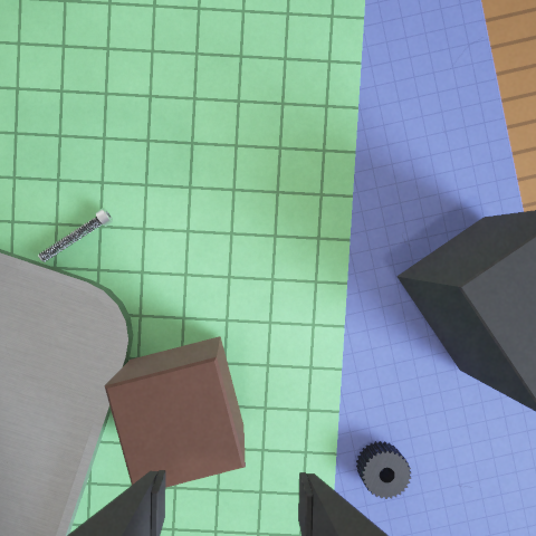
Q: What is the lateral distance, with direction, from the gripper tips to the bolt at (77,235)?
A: left 8.5 centimeters
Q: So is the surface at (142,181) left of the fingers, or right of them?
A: left
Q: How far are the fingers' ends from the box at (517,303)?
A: 13.4 centimeters
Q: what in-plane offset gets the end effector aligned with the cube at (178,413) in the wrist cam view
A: left 2.5 centimeters, up 1.0 centimeters
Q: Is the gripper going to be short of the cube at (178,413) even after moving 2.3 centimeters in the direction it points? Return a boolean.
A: true
